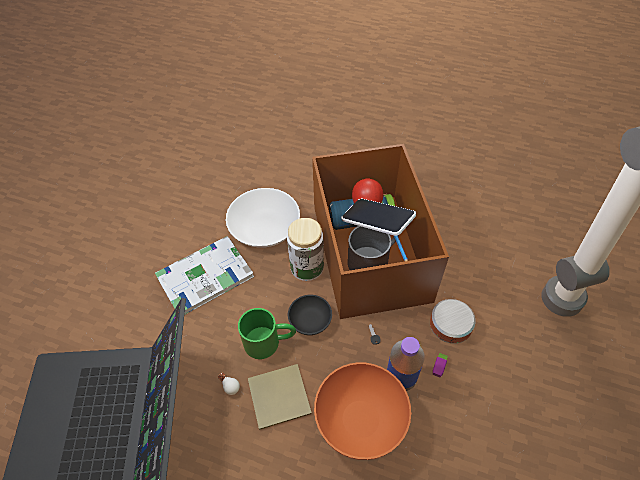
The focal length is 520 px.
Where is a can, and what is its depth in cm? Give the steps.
Pixel: (452, 321)
Edge pixels: (432, 311), (471, 330)
Size in the image = sqrt((471 - 432)**2 + (330 - 311)**2) = 43 px
Real size ~ 8.2 cm
Depth = focal length * real size / size in the image = 520 * 8.2 / 43 = 99.2 cm
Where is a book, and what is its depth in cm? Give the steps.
Pixel: (204, 274)
Edge pixels: (167, 295), (240, 255)
Size in the image = sqrt((240 - 167)**2 + (295 - 255)**2) = 83 px
Real size ~ 17.6 cm
Depth = focal length * real size / size in the image = 520 * 17.6 / 83 = 110.3 cm
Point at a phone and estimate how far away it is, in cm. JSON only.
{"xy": [379, 216], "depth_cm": 102.7}
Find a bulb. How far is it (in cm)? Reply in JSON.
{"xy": [229, 384], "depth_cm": 95.7}
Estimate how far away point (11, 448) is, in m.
0.915
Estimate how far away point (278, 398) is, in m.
0.964
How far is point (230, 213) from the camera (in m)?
1.183
